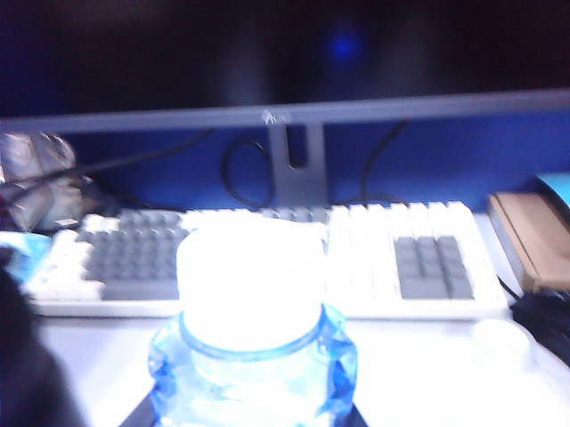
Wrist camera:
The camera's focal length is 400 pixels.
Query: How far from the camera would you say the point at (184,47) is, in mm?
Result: The camera is 350 millimetres from the point at (184,47).
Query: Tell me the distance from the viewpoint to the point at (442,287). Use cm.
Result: Roughly 34.6 centimetres.
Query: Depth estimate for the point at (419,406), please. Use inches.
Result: It's roughly 11.3 inches from the lens.
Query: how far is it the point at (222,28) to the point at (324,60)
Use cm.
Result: I get 8.9 centimetres.
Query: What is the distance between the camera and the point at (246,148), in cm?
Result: That's 54.4 centimetres.
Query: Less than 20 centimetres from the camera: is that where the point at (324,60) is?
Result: Nope
